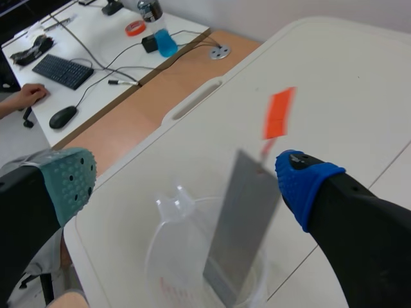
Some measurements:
What is the distance between the camera and the spot at x=85, y=43?
The distance between the lens and the spot at x=85, y=43 is 1190 mm.

Please tell me the depth of the orange handle @ x=279, y=113 as seen from the camera.
The orange handle @ x=279, y=113 has a depth from the camera of 350 mm.

Depth check: is the spot at x=367, y=148 in front of the plate @ x=244, y=218 from the camera's point of view?
No

How far back from the lens is the spot at x=110, y=279?
Along the camera's viewing axis, the spot at x=110, y=279 is 280 mm out.

What's the depth of the spot at x=192, y=103 in this frame?
The image puts the spot at x=192, y=103 at a depth of 421 mm.

